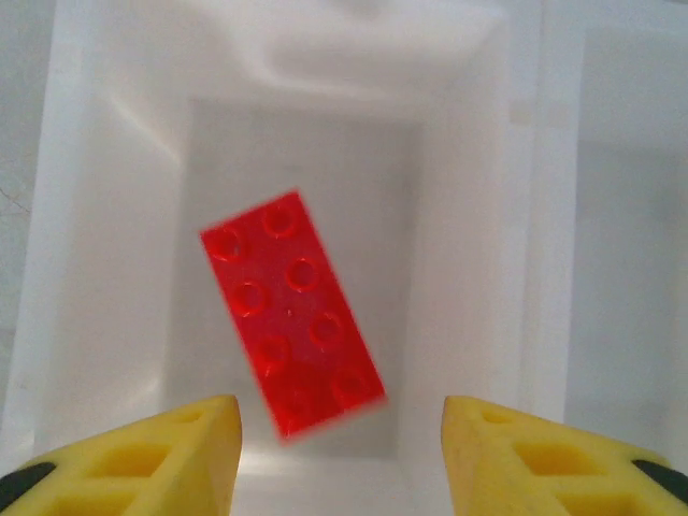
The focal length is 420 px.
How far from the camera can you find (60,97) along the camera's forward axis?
0.324ft

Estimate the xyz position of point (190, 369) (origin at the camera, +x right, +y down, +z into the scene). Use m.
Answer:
(-0.060, 0.045, 0.171)

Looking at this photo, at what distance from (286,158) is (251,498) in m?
0.14

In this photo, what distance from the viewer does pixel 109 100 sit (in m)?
0.11

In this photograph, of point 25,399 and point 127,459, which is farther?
point 25,399

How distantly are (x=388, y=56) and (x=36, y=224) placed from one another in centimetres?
10.7

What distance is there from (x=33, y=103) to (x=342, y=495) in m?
0.21

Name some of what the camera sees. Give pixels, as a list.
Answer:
- red lego (292, 314)

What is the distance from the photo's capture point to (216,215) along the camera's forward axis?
0.17 meters

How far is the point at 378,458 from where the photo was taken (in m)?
0.17

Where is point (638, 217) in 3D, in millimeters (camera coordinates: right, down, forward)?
(136, -19, 189)

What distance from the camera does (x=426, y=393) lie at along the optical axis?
5.77 inches

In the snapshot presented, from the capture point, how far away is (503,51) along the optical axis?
0.357ft

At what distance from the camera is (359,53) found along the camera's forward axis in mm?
130

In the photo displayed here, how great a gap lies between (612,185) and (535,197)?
0.11m

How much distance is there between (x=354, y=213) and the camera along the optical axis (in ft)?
0.59

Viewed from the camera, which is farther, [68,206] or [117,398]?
[117,398]

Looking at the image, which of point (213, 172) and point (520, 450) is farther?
point (213, 172)
